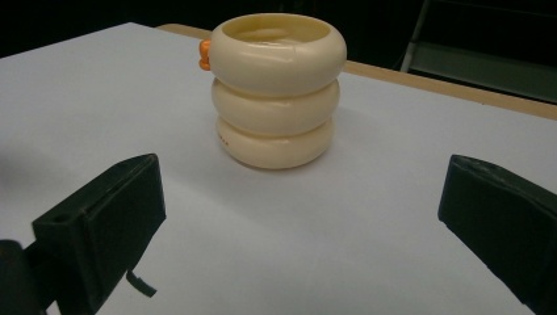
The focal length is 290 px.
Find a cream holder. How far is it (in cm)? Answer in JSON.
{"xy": [273, 55], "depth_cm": 17.3}
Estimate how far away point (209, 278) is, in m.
0.164
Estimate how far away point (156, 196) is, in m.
0.084
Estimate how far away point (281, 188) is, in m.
0.219
